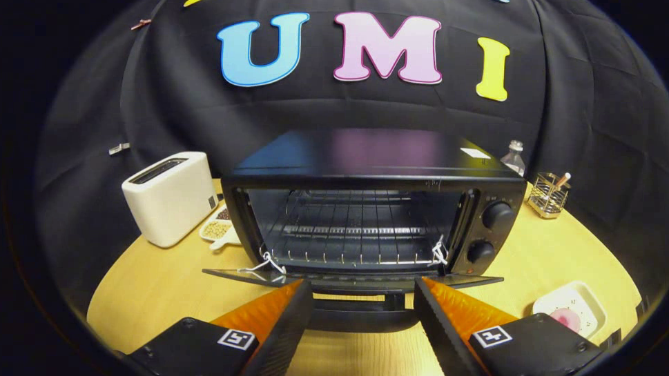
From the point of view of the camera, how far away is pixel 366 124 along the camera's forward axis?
741mm

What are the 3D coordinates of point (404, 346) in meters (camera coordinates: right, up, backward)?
(0.075, -0.215, -0.193)

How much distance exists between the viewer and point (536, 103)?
0.616 m

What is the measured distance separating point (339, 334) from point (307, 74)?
78.1cm

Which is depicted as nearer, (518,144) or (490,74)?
(518,144)

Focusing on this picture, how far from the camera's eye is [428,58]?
0.602 metres

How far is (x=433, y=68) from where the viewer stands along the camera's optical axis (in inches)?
24.41

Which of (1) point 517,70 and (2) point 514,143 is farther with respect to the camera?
(1) point 517,70

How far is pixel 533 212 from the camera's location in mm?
392

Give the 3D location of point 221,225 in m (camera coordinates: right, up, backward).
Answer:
(-0.243, -0.090, -0.436)

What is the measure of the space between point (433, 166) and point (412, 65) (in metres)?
0.620

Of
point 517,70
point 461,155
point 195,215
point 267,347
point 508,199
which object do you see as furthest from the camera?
point 517,70

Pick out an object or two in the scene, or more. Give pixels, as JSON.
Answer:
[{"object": "open oven", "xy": [372, 212]}, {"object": "food", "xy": [563, 320]}]

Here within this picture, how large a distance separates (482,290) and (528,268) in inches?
4.55

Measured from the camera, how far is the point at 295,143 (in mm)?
340

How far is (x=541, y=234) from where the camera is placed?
0.318 metres

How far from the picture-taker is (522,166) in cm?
36.1

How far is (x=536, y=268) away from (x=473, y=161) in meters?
0.266
